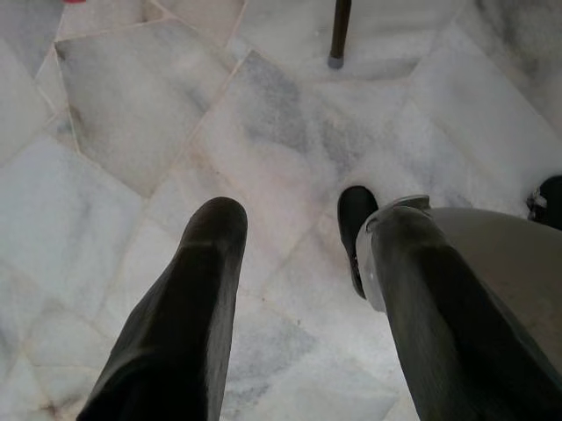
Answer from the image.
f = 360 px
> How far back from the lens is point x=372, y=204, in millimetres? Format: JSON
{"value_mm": 595}
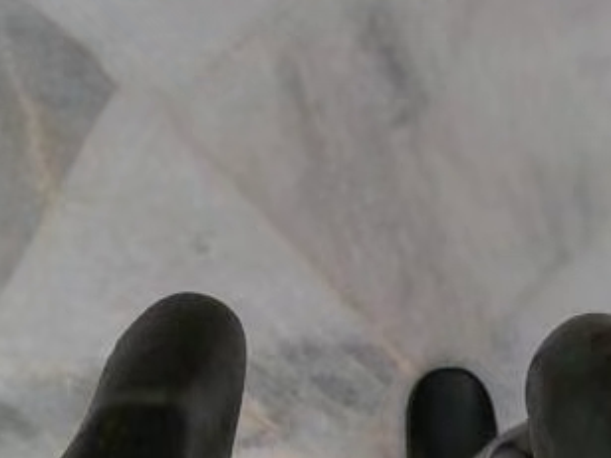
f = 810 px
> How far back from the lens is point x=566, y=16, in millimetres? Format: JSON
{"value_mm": 664}
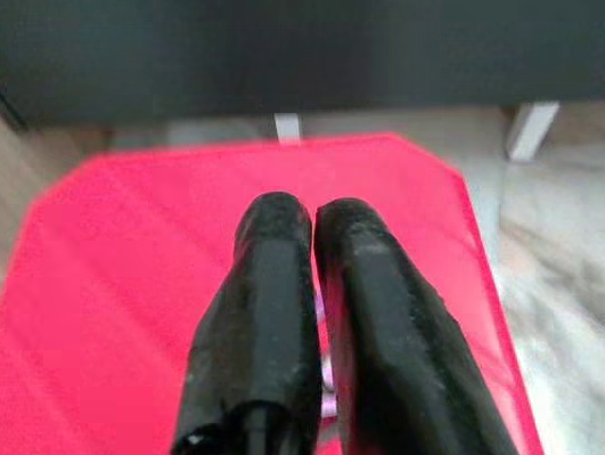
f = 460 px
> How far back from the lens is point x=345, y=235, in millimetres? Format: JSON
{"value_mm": 76}
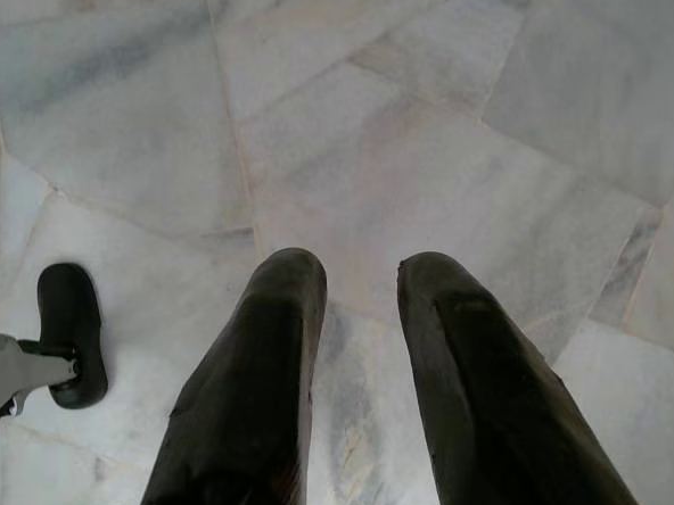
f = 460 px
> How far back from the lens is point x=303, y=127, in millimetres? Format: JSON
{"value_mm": 641}
